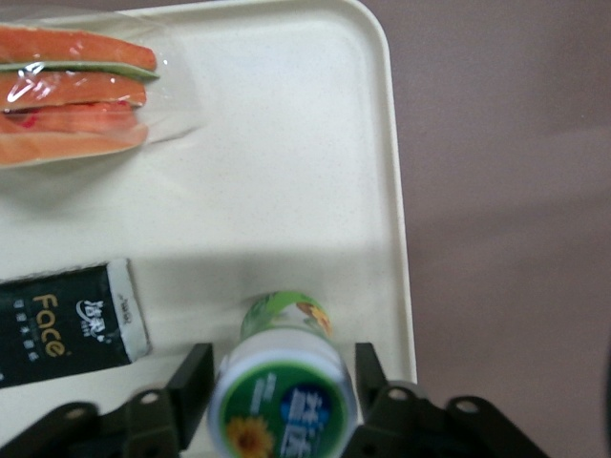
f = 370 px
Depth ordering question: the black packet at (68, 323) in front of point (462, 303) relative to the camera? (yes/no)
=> yes
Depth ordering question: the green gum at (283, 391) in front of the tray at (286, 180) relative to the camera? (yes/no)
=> yes
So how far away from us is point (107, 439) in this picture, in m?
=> around 0.094 m
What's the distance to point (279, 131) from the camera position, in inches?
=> around 7.9 in
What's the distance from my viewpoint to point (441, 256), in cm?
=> around 21.3 cm
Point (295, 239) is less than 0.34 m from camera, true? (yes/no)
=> yes
